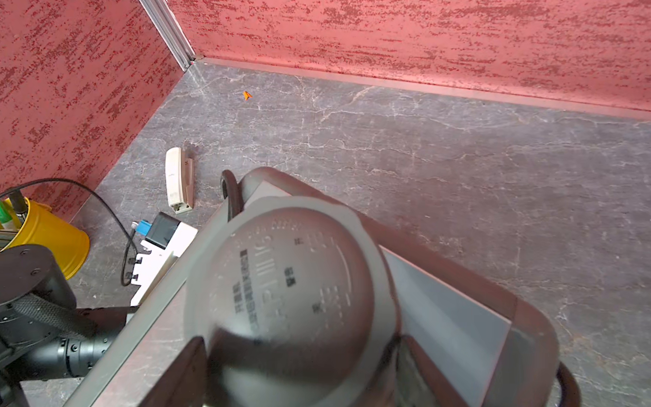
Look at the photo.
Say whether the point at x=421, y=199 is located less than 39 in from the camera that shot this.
Yes
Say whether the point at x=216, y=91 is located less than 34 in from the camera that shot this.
Yes
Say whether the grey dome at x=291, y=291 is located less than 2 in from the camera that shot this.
No
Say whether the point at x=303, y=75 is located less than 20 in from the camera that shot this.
No
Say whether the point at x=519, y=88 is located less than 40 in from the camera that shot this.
Yes
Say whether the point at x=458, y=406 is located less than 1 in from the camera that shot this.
No
